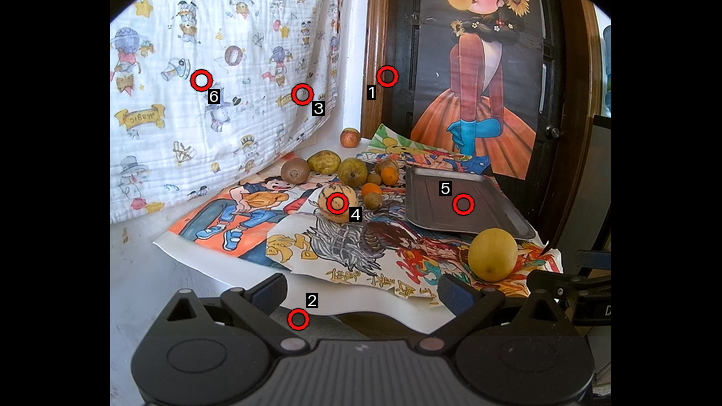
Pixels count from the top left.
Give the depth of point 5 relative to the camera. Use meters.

0.397 m

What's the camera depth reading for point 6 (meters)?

0.236 m

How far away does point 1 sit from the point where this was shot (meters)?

0.924 m

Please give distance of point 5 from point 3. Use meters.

0.410 m

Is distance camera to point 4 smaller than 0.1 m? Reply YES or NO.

NO

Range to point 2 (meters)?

0.180 m

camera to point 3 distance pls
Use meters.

0.485 m

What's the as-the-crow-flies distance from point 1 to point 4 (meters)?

0.856 m

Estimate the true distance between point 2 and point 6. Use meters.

0.321 m

